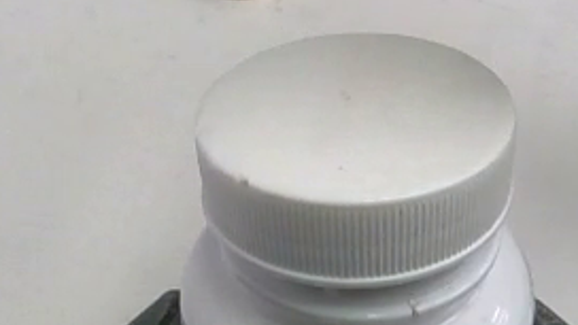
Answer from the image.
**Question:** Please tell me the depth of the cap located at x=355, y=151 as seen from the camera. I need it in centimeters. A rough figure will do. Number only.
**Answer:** 9

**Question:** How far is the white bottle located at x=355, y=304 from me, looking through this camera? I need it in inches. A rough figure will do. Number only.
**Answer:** 4

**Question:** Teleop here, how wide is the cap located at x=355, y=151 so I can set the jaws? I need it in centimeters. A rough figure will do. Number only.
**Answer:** 4

